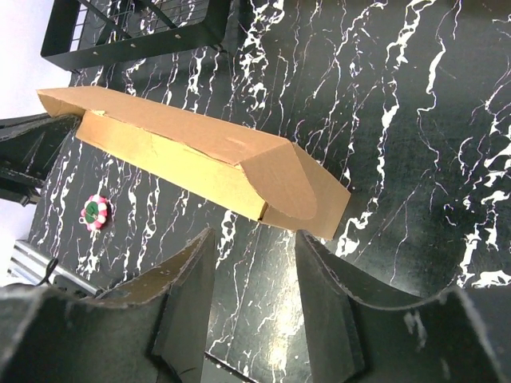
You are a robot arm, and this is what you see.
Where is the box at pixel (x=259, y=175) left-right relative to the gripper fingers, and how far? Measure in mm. right: 3 mm
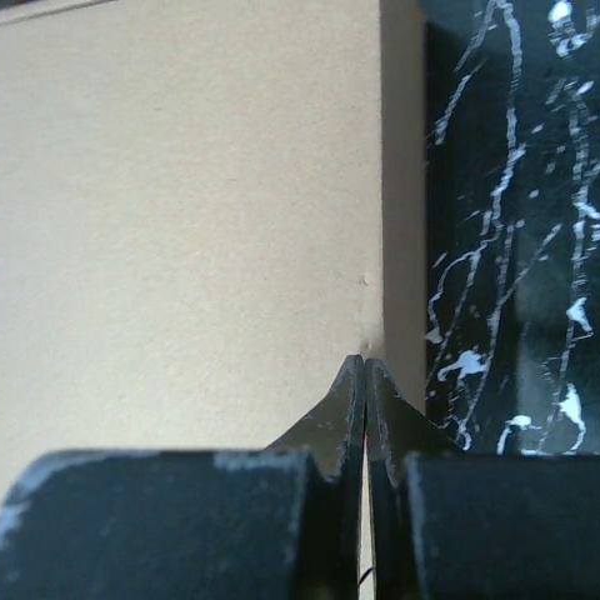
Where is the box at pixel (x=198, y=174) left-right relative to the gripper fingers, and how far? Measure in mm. left: 66 mm
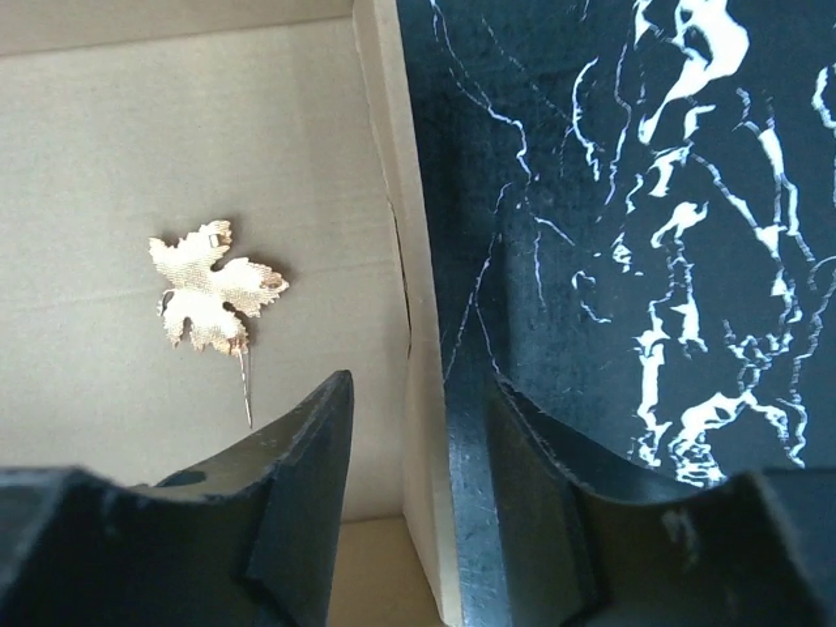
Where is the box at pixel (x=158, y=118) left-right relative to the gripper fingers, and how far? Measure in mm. left: 86 mm
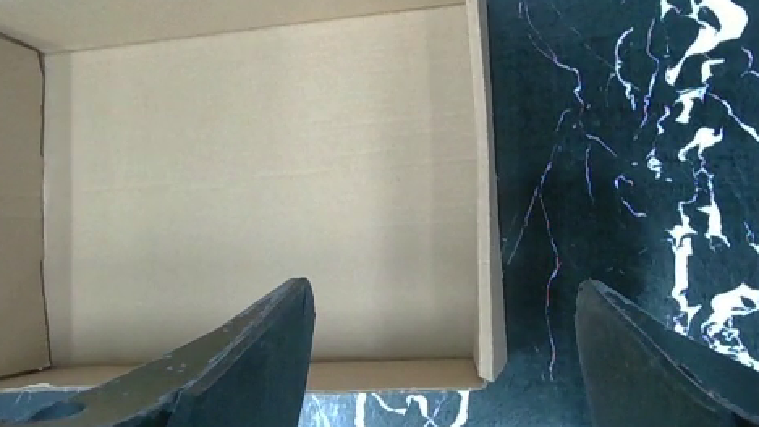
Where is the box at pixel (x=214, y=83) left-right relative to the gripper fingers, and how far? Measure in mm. left: 125 mm
